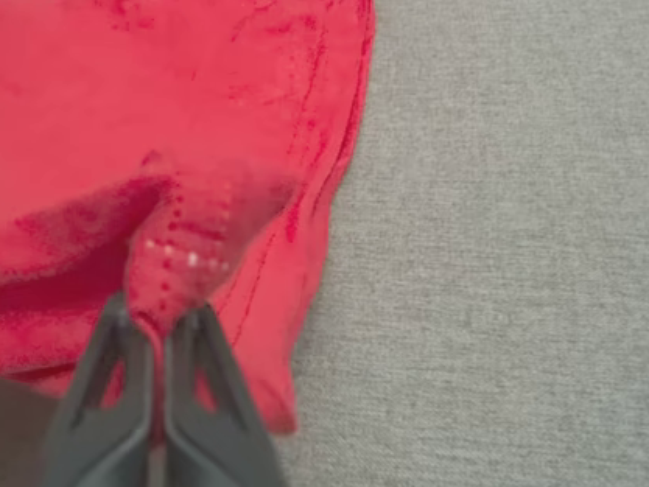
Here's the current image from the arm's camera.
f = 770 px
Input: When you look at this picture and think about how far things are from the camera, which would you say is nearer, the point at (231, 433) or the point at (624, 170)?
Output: the point at (231, 433)
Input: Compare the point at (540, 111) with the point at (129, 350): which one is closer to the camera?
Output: the point at (129, 350)
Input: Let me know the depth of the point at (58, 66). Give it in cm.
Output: ~30.1 cm
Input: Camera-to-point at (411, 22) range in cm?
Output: ~34.1 cm
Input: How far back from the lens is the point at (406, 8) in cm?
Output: ~34.9 cm
